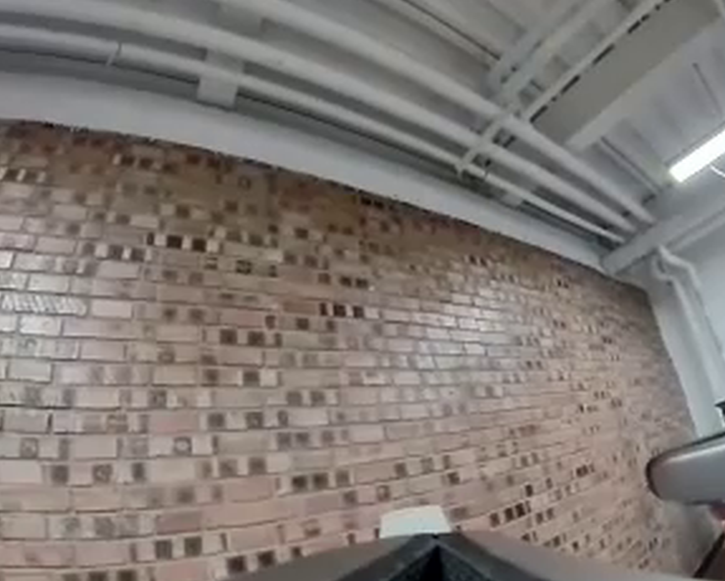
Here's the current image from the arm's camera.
depth of pixel [597, 223] (meters): 2.40
pixel [678, 337] depth estimate (meters): 2.42
range to pixel [327, 46] (meters): 1.46
